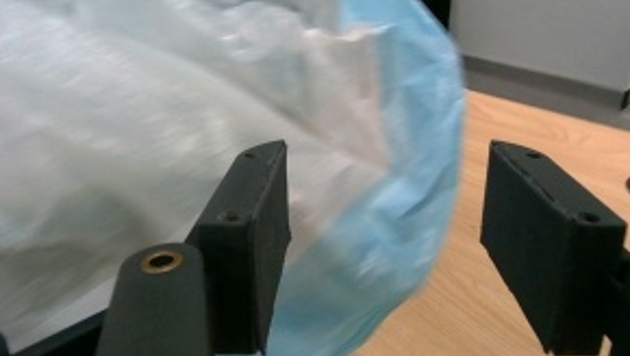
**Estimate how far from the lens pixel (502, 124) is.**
Somewhere near 49 cm.

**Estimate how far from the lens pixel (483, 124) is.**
Somewhere near 49 cm.

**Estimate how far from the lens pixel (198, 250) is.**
Somewhere near 7 cm.

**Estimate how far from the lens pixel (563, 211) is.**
Somewhere near 7 cm.

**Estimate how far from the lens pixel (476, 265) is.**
Somewhere near 34 cm.

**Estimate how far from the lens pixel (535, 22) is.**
Somewhere near 169 cm.

